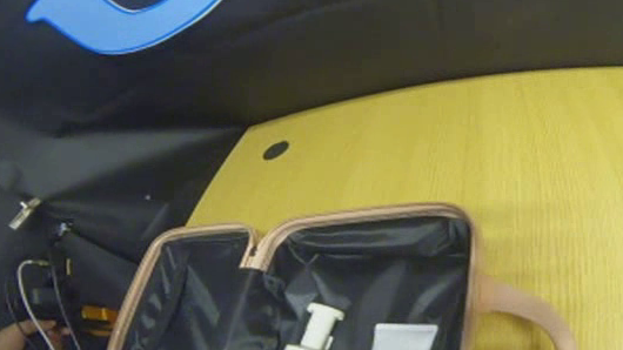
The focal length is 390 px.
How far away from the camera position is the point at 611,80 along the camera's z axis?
0.393 m

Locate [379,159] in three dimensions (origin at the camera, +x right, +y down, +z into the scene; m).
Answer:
(0.090, -0.025, 0.500)

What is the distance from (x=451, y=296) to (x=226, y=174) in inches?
21.61

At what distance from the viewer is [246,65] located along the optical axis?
1.995ft

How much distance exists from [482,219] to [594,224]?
0.113 m

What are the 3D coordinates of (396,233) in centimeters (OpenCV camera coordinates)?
(7.6, 5.8, 32.3)

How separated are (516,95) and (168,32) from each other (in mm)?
519

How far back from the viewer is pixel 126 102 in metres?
0.614

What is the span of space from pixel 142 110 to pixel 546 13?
2.189ft

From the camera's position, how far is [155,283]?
466mm

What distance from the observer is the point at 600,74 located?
0.412 metres

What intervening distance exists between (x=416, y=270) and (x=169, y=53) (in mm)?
530

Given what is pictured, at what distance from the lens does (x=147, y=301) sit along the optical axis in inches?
17.74

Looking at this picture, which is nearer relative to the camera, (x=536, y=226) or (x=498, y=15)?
(x=536, y=226)

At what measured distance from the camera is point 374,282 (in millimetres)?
327

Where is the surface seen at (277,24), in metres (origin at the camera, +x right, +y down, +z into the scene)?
(-0.063, -0.262, 0.529)

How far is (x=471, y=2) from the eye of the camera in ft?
1.420

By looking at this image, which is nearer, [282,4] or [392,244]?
[392,244]

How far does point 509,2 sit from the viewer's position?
413mm

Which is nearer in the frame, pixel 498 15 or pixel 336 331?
pixel 336 331

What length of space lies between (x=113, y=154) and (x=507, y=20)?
732 millimetres
